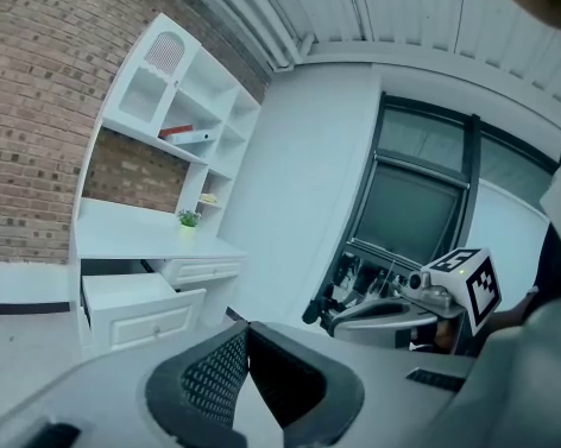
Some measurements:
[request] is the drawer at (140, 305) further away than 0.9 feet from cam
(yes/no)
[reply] Yes.
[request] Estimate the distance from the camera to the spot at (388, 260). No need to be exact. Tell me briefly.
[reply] Approximately 5 feet.
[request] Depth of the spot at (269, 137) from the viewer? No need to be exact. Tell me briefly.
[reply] Roughly 5 feet from the viewpoint.
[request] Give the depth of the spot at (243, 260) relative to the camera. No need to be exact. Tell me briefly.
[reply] The spot at (243, 260) sits about 4 feet away.
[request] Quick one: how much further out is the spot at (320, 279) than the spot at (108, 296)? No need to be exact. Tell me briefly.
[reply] 3 feet, approximately.
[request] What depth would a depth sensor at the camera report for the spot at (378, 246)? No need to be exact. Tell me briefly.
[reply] I'd estimate 5 feet.
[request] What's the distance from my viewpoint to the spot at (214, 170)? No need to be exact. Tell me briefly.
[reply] Approximately 4 feet.
